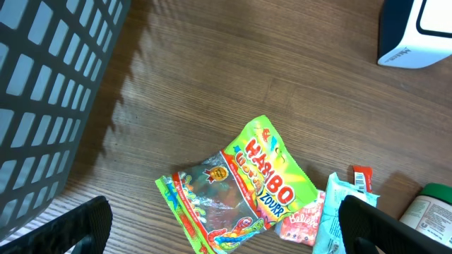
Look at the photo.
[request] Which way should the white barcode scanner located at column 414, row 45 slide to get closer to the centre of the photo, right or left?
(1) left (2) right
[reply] 1
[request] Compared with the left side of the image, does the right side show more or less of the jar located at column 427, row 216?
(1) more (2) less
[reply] 1
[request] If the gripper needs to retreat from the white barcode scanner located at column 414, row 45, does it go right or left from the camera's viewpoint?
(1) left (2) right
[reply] 1
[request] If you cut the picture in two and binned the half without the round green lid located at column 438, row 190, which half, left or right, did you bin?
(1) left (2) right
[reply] 1
